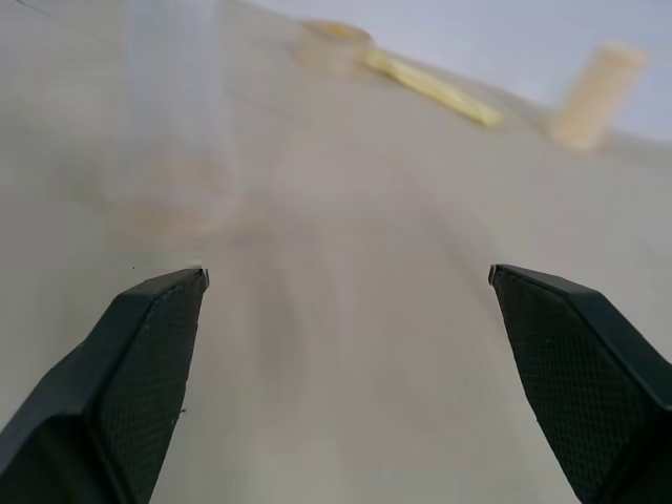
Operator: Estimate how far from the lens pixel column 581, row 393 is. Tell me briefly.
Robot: About 0.068 metres.
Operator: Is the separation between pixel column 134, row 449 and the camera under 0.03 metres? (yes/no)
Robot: No
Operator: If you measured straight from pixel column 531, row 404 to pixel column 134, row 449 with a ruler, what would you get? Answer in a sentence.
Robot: I get 0.074 metres.
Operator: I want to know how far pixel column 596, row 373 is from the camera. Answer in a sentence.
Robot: Pixel column 596, row 373 sits about 0.065 metres away.
